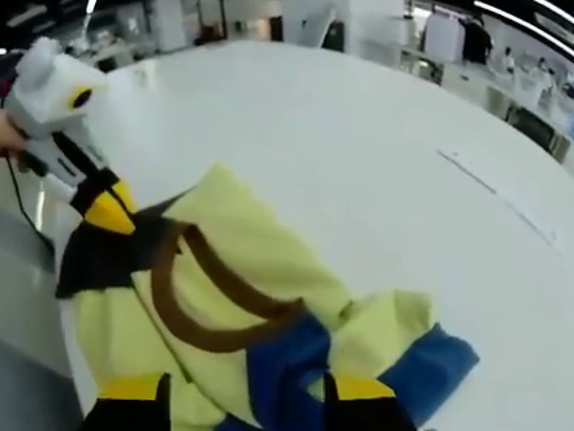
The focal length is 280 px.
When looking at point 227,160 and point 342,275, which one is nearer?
point 342,275

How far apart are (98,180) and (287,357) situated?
21.9 cm

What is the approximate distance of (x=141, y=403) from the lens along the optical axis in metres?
0.065

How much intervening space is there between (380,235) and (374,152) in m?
0.173

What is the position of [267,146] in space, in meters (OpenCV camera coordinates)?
(-0.026, -0.102, 0.398)

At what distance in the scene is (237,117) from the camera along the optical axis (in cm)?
48.5

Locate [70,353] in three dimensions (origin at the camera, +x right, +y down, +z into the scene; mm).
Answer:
(-179, 111, 158)

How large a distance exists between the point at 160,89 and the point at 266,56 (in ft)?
1.672

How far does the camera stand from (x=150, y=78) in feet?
2.634

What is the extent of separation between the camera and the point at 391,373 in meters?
0.138

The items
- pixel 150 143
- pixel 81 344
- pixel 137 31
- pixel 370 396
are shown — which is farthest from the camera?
pixel 137 31

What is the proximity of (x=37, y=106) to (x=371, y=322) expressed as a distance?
0.291 metres

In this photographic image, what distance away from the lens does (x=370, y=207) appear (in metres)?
0.301

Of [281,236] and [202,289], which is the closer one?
[202,289]

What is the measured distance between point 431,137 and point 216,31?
6.785 metres

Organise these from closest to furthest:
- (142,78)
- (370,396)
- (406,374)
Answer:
(370,396), (406,374), (142,78)

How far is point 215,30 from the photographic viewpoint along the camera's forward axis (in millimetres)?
5390

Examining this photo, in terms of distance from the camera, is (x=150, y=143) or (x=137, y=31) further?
(x=137, y=31)

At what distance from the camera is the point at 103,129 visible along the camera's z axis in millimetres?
508

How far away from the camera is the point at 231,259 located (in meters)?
0.226

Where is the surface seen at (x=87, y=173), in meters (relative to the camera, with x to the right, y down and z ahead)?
(-0.182, -0.046, 0.209)

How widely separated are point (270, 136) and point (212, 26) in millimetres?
6773

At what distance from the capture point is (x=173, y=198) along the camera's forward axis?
29.1cm
